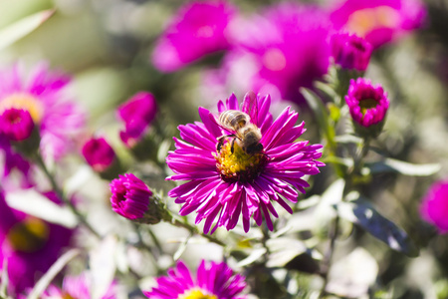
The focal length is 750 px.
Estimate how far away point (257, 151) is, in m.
0.159
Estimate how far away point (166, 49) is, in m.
0.258
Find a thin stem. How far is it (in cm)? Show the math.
Location: (63, 195)
Edge pixels: (35, 156), (100, 238)
Apparent size = sqrt((100 - 35)^2 + (238 - 156)^2) = 105 px
True size ≈ 2.6 cm
Depth = focal length * true size / apparent size = 750 * 2.6 / 105 = 18.6 cm
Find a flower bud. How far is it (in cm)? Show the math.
Location: (366, 107)
Edge pixels: (360, 78), (373, 137)
Apparent size = sqrt((373 - 360)^2 + (137 - 78)^2) = 60 px
True size ≈ 1.2 cm
Depth = focal length * true size / apparent size = 750 * 1.2 / 60 = 15.0 cm
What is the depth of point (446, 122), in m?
0.247
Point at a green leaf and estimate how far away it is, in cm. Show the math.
Location: (376, 225)
Edge pixels: (339, 202), (417, 252)
Apparent size = sqrt((417 - 339)^2 + (252 - 202)^2) = 93 px
True size ≈ 2.0 cm
Depth = focal length * true size / apparent size = 750 * 2.0 / 93 = 16.1 cm
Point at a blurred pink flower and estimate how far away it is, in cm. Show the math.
Location: (136, 117)
Edge pixels: (125, 144), (146, 93)
Apparent size = sqrt((146 - 125)^2 + (144 - 93)^2) = 55 px
True size ≈ 1.3 cm
Depth = focal length * true size / apparent size = 750 * 1.3 / 55 = 17.7 cm
